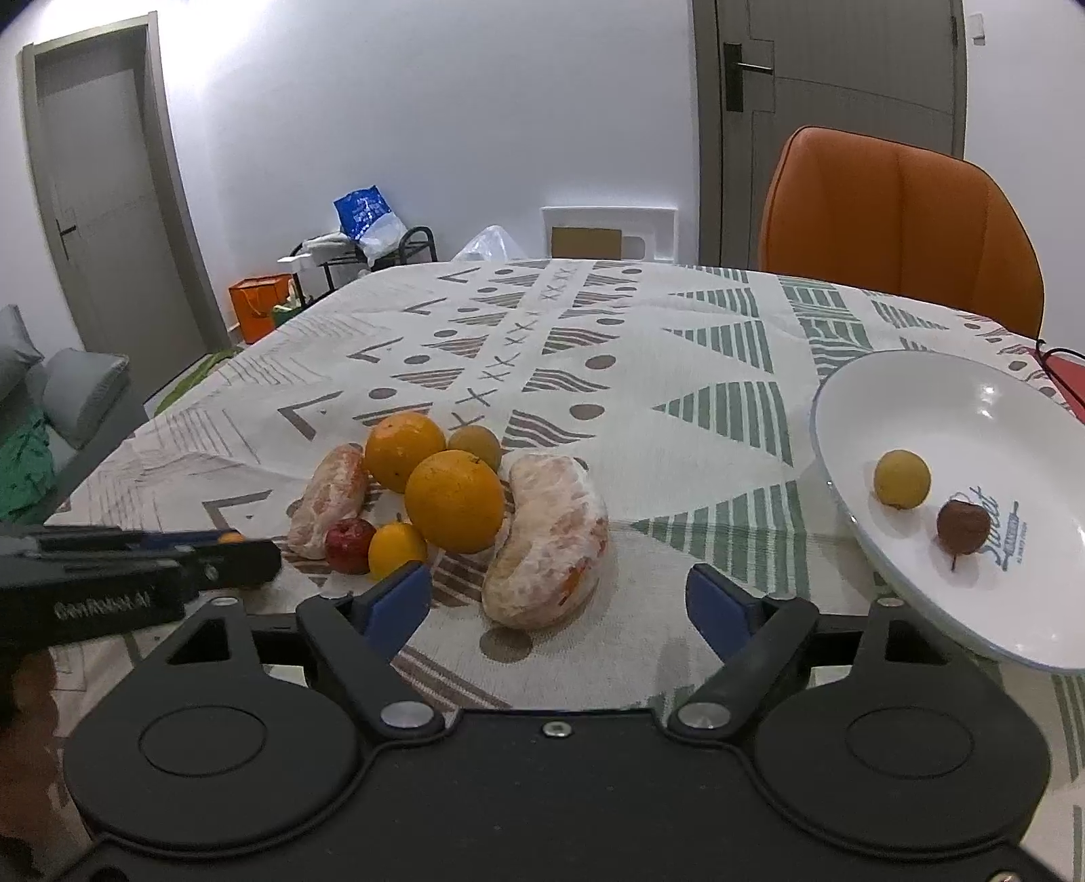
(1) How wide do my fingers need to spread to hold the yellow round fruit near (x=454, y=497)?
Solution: ~4.0 cm
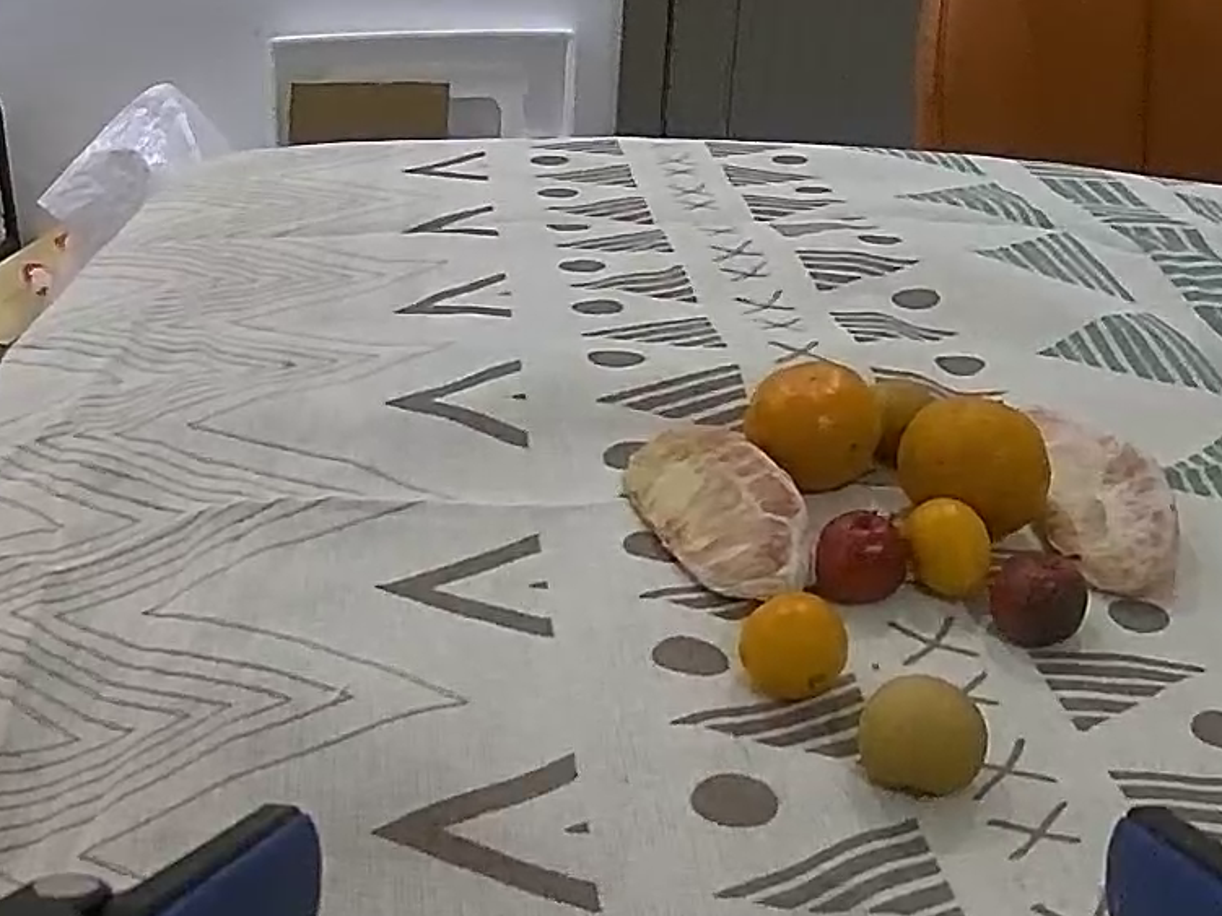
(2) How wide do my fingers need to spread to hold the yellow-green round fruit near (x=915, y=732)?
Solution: ~2.8 cm
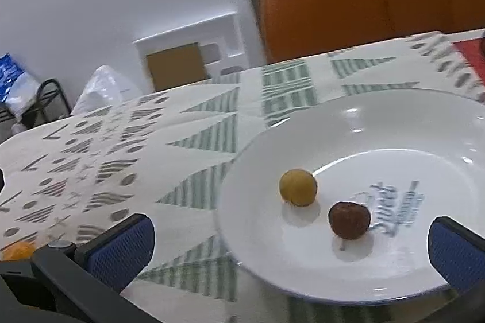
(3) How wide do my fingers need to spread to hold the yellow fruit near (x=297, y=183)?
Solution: ~2.6 cm
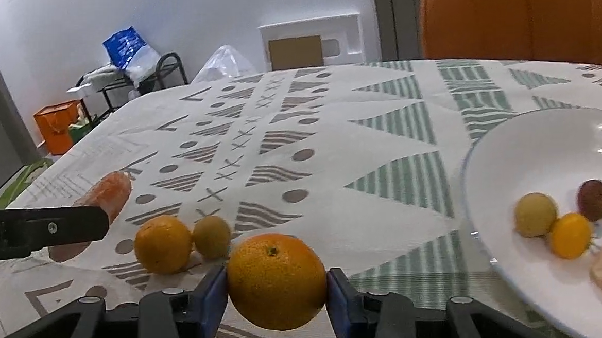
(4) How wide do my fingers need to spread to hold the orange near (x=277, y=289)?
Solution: ~3.3 cm
